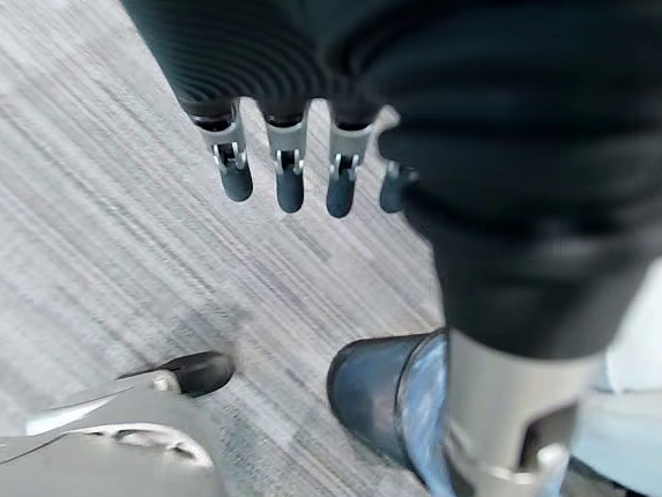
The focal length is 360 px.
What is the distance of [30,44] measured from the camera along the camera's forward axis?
57.2 centimetres

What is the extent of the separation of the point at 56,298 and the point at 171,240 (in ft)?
0.553

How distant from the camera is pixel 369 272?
2.191ft

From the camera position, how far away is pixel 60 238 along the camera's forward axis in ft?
1.771

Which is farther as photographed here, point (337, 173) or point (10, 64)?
point (10, 64)

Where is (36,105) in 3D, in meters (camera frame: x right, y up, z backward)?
(-0.434, 0.210, -0.561)

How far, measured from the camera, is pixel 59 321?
519 millimetres

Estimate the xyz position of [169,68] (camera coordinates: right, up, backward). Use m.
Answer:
(-0.036, 0.040, -0.084)

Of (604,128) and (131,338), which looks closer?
(604,128)

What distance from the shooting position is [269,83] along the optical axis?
0.275 ft

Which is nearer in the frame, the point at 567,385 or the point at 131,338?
the point at 567,385

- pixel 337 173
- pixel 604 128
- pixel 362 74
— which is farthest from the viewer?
pixel 337 173

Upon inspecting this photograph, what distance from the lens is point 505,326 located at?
0.056 metres

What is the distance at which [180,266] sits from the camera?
576mm

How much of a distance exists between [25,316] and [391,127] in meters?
0.630

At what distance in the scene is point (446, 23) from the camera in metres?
0.046

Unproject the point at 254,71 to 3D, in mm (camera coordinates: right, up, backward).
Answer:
(-16, 37, -79)

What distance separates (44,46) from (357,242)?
22.63 inches

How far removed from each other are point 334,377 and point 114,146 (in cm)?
50.6

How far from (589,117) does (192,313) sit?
59.2 cm

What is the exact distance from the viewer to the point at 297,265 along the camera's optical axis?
2.070ft

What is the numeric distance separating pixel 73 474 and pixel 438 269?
237mm

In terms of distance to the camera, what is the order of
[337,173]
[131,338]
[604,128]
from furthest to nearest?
[131,338]
[337,173]
[604,128]
